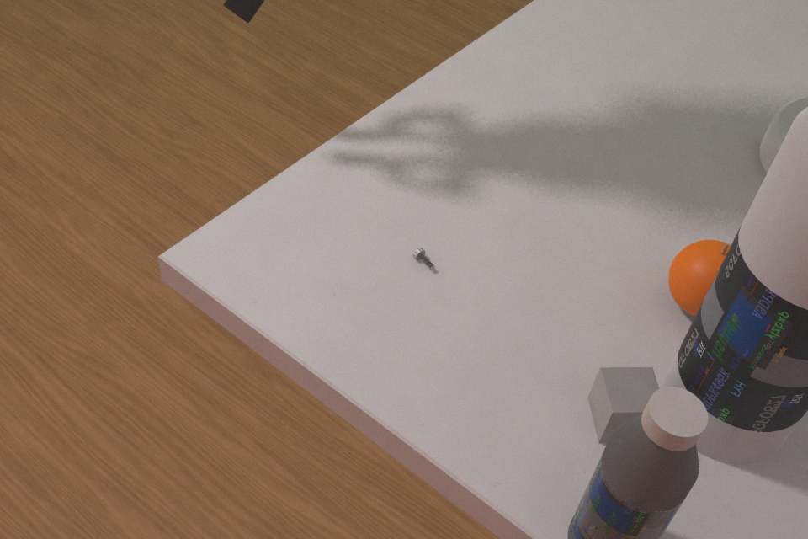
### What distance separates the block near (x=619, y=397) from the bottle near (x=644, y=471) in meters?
about 0.126 m

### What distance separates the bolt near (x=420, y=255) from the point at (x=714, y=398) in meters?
about 0.240 m

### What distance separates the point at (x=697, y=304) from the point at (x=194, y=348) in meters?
about 1.035 m

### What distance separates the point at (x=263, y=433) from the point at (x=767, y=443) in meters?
about 0.967 m

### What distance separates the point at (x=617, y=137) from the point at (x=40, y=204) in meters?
about 1.238 m

